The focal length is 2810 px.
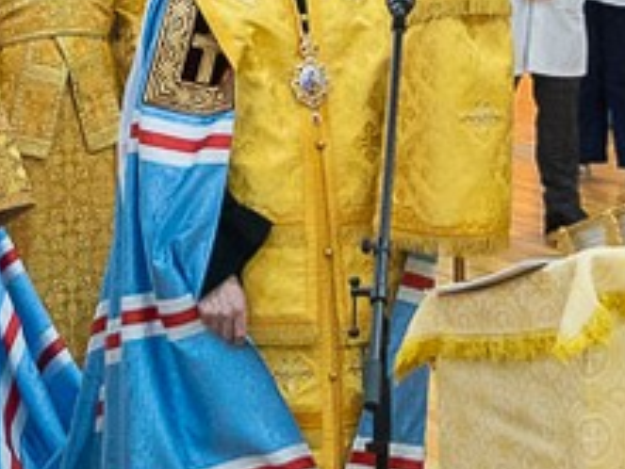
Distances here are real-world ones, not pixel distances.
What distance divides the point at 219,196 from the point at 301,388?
411 millimetres

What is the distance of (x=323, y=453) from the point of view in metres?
5.39

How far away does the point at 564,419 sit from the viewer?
398 centimetres

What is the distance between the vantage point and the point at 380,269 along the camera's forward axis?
397 centimetres

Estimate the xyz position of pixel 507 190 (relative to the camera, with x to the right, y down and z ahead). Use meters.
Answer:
(0.37, -0.08, 5.32)

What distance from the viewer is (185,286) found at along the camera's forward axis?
5303 millimetres

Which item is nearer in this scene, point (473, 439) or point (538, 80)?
point (473, 439)

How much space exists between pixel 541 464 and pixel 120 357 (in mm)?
1510

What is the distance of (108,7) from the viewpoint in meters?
6.81

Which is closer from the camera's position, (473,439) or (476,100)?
(473,439)

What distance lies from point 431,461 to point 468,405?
125 inches

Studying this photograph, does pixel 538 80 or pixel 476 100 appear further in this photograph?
pixel 538 80

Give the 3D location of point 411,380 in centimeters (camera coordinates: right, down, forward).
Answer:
(19, 28, 541)

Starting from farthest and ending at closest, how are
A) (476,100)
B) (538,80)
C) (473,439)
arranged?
(538,80), (476,100), (473,439)

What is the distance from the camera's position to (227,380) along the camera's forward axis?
534cm

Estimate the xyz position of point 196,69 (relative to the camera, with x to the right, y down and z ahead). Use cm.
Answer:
(-22, -31, 531)

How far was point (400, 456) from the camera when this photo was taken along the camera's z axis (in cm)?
545

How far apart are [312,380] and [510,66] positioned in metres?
0.71

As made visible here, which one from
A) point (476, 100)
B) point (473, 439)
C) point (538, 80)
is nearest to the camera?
point (473, 439)

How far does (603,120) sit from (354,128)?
7270 mm

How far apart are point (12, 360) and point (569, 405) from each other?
2620 mm

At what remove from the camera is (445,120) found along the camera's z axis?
5231 millimetres

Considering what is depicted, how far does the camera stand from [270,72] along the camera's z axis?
5312mm
